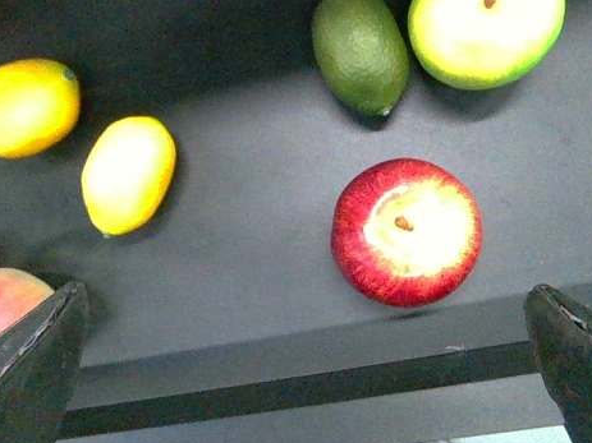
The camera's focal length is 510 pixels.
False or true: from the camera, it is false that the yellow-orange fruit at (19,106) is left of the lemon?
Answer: false
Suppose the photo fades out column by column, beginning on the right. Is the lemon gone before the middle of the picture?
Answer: no
